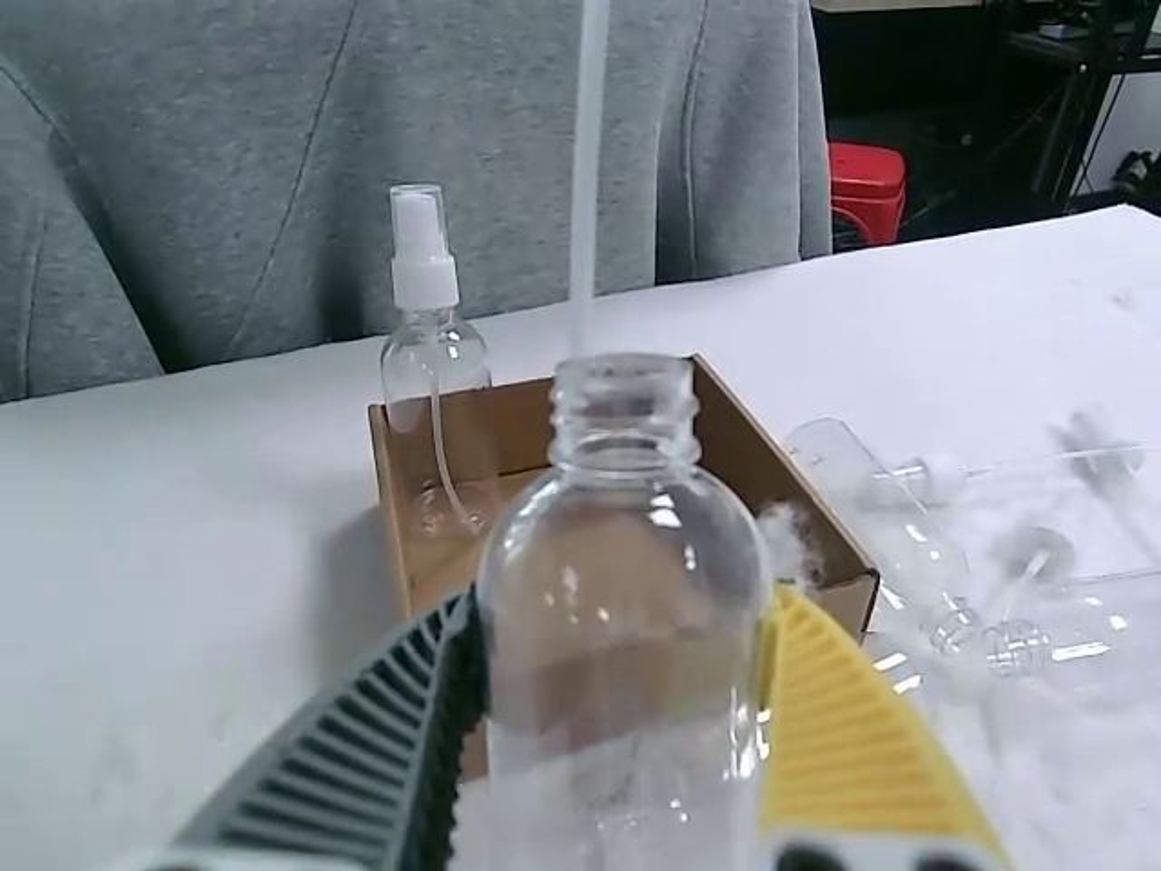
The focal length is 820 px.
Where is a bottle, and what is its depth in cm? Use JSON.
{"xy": [626, 588], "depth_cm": 10.5}
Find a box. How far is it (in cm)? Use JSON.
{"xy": [429, 570], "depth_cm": 36.3}
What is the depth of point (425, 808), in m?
0.087
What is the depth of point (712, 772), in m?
0.112
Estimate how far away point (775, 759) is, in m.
0.093
